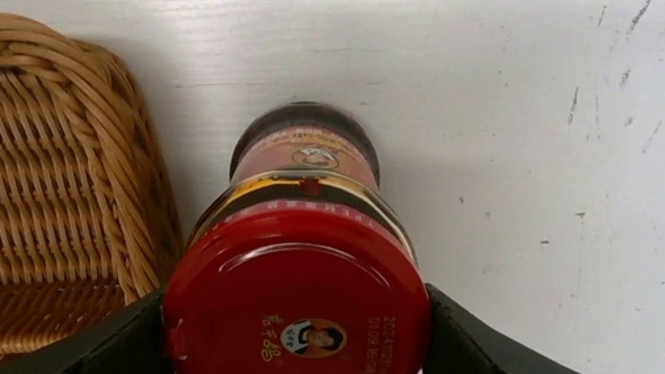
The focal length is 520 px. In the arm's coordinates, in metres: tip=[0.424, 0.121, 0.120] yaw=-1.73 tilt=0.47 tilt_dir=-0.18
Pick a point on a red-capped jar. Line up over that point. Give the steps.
Red-capped jar: at (297, 301)
Spot straight below the gripper: (300, 294)
Gap right in the picture ≈ 0.000 m
Gap up in the picture ≈ 0.014 m
Picture right, in the arm's axes = (cos(yaw), sin(yaw)) = (cos(-1.73), sin(-1.73)) = (-0.159, -0.987)
Picture up, in the arm's axes = (-sin(yaw), cos(yaw)) = (0.987, -0.159)
Move = gap right × picture right + gap up × picture up = 0.000 × (-0.159, -0.987) + 0.014 × (0.987, -0.159) = (0.014, -0.002) m
New position = tip + move = (0.424, 0.121) + (0.014, -0.002) = (0.438, 0.119) m
Length of the move = √(0.014² + (-0.002)²) = 0.014 m
Lined up to begin with (within 0.02 m)? 0.014 < 0.02, so yes
